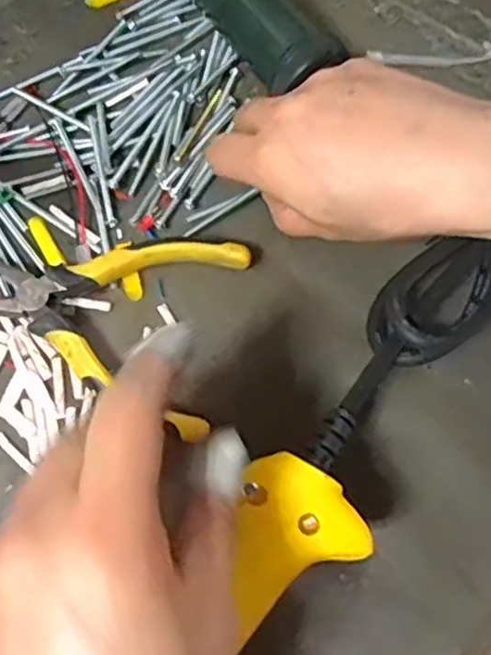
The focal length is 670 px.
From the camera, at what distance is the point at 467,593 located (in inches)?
11.34

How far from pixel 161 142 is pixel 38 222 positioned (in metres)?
0.078

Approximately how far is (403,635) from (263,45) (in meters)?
0.280

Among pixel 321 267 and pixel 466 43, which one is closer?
pixel 321 267

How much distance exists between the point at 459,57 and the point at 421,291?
144 millimetres

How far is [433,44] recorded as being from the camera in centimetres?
38.6

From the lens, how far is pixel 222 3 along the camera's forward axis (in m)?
0.351

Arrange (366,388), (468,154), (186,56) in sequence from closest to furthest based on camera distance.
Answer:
(468,154) → (366,388) → (186,56)

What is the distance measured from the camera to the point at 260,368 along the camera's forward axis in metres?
0.316

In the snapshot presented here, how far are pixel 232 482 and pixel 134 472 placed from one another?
1.75 inches

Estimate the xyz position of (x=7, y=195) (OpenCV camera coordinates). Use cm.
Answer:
(-12.5, -6.9, 33.8)

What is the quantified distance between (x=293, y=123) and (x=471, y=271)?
0.375 ft

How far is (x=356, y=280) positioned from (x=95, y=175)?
142 millimetres

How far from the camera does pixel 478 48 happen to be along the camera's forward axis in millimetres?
387

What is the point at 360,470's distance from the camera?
0.303 meters

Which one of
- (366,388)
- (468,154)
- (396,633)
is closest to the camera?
(468,154)

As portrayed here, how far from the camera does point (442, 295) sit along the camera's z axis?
32.6 centimetres

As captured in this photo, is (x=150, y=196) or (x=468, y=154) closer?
(x=468, y=154)

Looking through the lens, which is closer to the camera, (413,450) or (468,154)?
(468,154)

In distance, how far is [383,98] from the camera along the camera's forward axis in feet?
0.888

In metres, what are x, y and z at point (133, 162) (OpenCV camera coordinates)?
(-0.059, -0.087, 0.346)

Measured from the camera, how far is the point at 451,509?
0.984 feet

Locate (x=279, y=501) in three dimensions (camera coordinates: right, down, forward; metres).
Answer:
(0.011, 0.062, 0.241)
